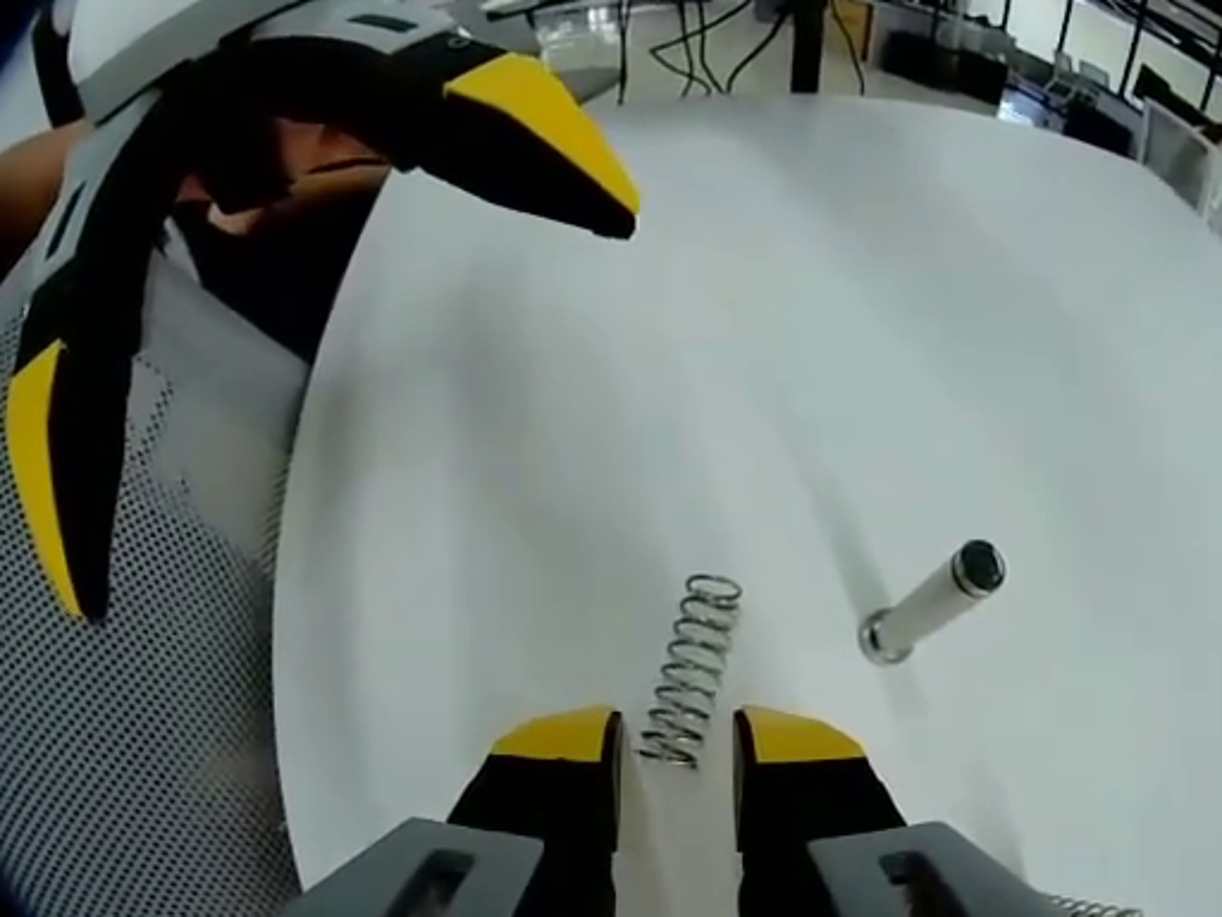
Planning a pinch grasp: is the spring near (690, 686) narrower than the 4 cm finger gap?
yes
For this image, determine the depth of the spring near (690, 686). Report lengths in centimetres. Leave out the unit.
13.1
